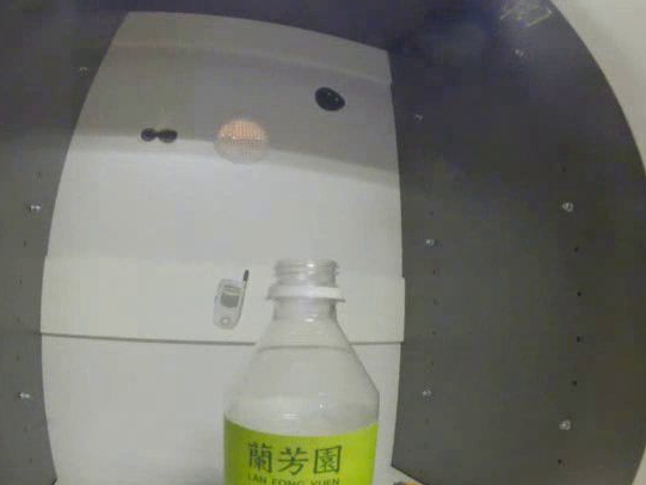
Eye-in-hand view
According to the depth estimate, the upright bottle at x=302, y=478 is 113mm from the camera.
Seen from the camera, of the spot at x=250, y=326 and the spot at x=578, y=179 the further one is the spot at x=250, y=326.
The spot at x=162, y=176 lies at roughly 345mm from the camera.
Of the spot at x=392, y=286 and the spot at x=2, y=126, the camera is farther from the spot at x=392, y=286.
